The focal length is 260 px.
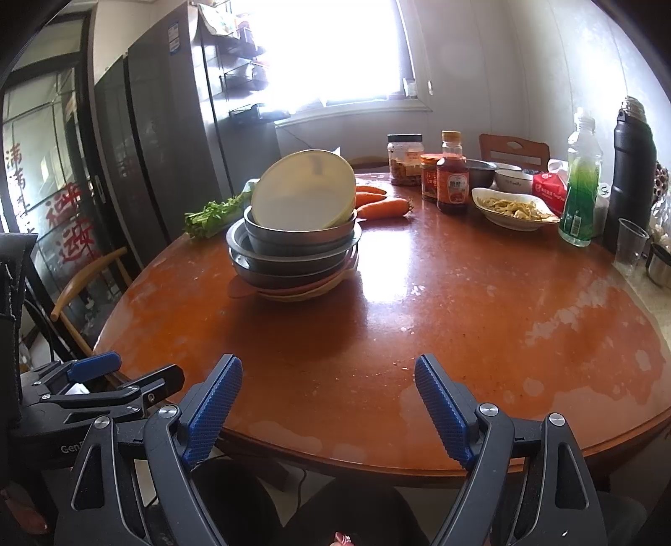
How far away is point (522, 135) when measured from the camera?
100.3 centimetres

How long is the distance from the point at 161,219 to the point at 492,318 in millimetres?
1462

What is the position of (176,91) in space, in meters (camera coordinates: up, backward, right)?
(0.822, -0.701, -0.650)

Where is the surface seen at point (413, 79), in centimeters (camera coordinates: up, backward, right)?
(114.8, -103.5, 45.6)

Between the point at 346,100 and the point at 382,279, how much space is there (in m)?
1.438

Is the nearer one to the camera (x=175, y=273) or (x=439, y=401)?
(x=439, y=401)

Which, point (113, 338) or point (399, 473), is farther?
point (113, 338)

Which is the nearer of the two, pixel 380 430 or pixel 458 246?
pixel 380 430

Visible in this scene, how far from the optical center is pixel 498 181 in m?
0.476

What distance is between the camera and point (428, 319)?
8.75 inches

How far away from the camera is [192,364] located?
0.213 meters

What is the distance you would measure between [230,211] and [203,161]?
632 millimetres

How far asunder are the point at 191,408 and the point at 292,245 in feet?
0.556

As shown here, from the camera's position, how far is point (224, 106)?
0.868m

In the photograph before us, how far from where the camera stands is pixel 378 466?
0.126 m

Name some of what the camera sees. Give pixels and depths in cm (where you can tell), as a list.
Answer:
- green bottle (583, 185)
- round brown table (461, 319): 21.4 cm
- plastic cup (631, 246)
- wooden chair (73, 284)
- cream plate (304, 191): 25.8 cm
- black flask (633, 168)

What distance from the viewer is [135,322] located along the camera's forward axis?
282mm

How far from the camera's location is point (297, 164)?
0.263 metres
